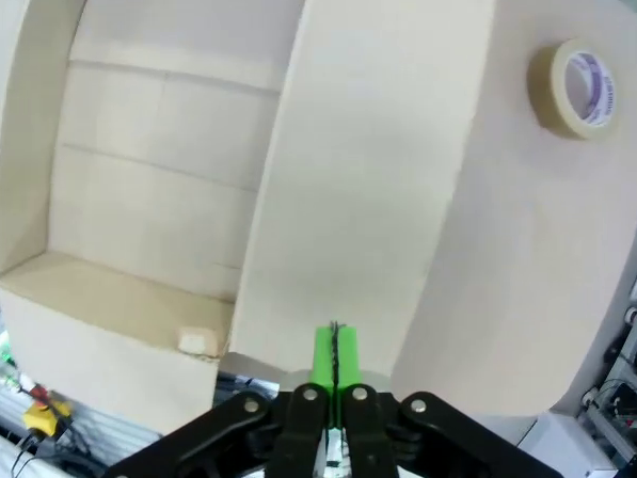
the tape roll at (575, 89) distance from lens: 343 millimeters.
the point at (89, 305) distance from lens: 306 millimeters.
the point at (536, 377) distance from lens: 437 millimeters.
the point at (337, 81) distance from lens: 247 millimeters.
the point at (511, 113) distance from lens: 352 millimeters.
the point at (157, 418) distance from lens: 321 millimeters.
